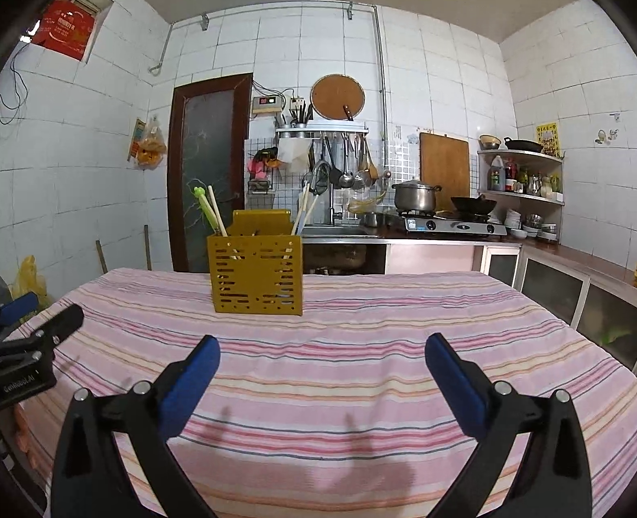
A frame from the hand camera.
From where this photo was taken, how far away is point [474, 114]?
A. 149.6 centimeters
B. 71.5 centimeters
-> A
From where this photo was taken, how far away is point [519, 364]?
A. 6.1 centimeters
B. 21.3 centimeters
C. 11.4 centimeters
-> B
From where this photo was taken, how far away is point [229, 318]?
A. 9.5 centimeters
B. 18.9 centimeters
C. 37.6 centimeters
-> C
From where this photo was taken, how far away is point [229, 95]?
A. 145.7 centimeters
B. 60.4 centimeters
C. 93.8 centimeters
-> A
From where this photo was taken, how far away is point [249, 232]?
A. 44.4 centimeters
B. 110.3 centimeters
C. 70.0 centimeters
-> A
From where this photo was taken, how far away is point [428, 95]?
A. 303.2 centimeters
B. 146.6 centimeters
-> B
